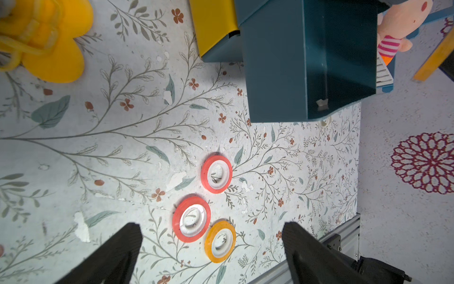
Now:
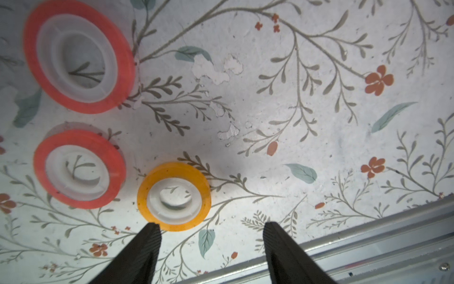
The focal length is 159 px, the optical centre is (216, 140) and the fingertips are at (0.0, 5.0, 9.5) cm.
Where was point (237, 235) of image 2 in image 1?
[234, 271]
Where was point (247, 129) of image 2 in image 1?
[250, 211]
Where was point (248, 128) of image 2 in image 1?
[250, 211]
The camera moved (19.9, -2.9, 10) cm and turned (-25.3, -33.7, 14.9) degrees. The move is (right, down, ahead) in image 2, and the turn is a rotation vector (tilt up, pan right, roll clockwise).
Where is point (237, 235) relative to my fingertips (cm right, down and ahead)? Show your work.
In image 1: (234, 271)
Lens distortion: small
Without the rotation = (234, 271) rotated by (25.3, 33.7, -14.9) degrees = (361, 180)
Parallax in x = 361 - 237 = 124 px
Pixels from centre = 361 - 216 = 145 px
Depth = (focal length * move right - pixels from centre * move ahead) / parallax = (159 * 19.9 - 145 * 10) / 124 = (3164.1 - 1450) / 124 = 1714.1 / 124 = 13.8 cm
Right of the camera ~ 1.9 cm
Down from the camera ~ 7.7 cm
From the fingertips = (right, down, depth) - fingertips = (1.9, 7.7, 13.8) - (0.0, 5.0, 9.5) = (1.9, 2.7, 4.3) cm
Between the fingers? no
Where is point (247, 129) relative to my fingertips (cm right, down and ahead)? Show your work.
In image 1: (250, 211)
Lens distortion: small
Without the rotation = (250, 211) rotated by (25.3, 33.7, -14.9) degrees = (384, 118)
Parallax in x = 384 - 247 = 137 px
Pixels from centre = 384 - 216 = 168 px
Depth = (focal length * move right - pixels from centre * move ahead) / parallax = (159 * 19.9 - 168 * 10) / 137 = (3164.1 - 1680) / 137 = 1484.1 / 137 = 10.8 cm
Right of the camera = (x - centre x) * depth / focal length = (247 - 216) * 10.8 / 159 = 2.1 cm
Down from the camera = (y - centre y) * depth / focal length = (129 - 140) * 10.8 / 159 = -0.7 cm
From the fingertips = (right, down, depth) - fingertips = (2.1, -0.7, 10.8) - (0.0, 5.0, 9.5) = (2.1, -5.7, 1.3) cm
Between the fingers? no
